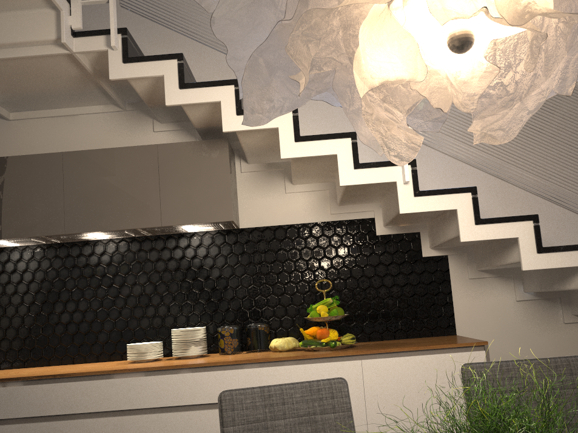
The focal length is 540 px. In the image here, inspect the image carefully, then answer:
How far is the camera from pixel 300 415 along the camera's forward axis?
5.53 feet

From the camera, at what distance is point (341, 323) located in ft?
11.6

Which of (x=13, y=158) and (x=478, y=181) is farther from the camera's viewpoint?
(x=478, y=181)

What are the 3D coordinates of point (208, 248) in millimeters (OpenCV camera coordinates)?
(-547, 219, 3639)

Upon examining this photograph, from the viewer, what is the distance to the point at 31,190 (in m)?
3.38

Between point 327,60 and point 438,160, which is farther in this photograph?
point 438,160

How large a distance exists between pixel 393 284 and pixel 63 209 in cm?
217

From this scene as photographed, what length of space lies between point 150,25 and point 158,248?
162 cm

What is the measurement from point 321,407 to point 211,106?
76.1 inches

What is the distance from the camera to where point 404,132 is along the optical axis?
1251 millimetres

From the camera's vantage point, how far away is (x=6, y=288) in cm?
363

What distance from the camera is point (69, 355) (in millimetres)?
3543

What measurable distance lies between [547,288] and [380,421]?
4.23 feet

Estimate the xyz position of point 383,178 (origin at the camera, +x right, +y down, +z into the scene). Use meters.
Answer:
(0.49, -0.19, 2.79)

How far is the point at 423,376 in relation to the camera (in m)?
2.89

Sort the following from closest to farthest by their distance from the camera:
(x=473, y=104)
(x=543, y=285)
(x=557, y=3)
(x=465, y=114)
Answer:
(x=557, y=3)
(x=473, y=104)
(x=465, y=114)
(x=543, y=285)

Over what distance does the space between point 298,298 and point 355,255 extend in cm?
48

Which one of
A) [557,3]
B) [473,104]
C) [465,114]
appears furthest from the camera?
[465,114]

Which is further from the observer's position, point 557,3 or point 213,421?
point 213,421

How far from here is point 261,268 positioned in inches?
142

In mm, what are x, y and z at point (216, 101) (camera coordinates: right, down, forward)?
(-386, -609, 2886)

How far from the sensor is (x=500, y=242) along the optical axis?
312cm

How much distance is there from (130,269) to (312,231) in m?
1.26
